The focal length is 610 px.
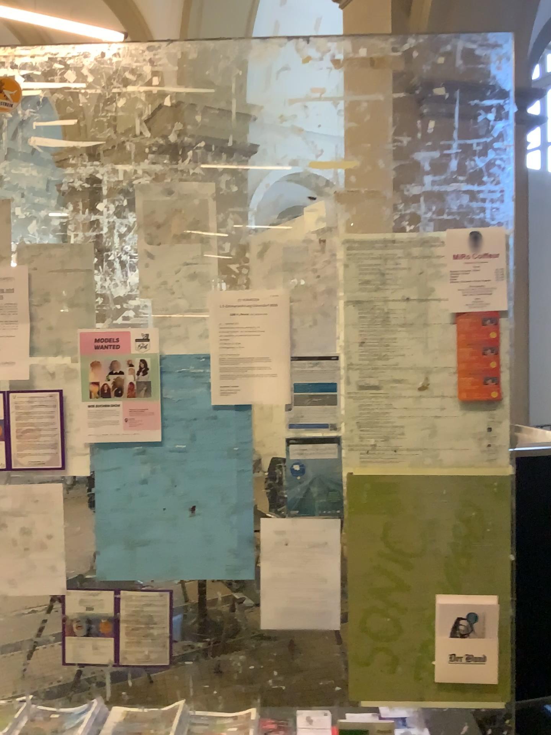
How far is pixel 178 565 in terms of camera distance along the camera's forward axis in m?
1.63

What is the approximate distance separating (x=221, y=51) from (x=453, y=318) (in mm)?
919

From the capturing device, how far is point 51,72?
1.59 metres

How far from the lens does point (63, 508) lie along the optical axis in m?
1.64

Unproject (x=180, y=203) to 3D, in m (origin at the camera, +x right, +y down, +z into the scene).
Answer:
(-0.25, -0.41, 1.60)

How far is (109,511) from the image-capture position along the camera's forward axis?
5.37 ft

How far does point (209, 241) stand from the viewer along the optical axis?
160 centimetres

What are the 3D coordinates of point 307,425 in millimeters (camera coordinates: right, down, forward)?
(86, 173, 1602)

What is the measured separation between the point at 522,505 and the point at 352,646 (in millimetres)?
1119

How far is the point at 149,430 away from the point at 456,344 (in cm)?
83

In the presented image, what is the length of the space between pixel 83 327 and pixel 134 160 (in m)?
0.46

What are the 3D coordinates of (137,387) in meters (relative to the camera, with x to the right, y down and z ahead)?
(-0.36, 0.07, 1.59)

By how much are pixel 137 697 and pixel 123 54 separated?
2.16 meters

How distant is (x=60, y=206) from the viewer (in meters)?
1.62

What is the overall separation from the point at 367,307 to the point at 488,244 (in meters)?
0.34

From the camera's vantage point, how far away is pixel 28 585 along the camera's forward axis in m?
1.66

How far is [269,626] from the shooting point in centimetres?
162

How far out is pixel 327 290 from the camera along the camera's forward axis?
1.60 m
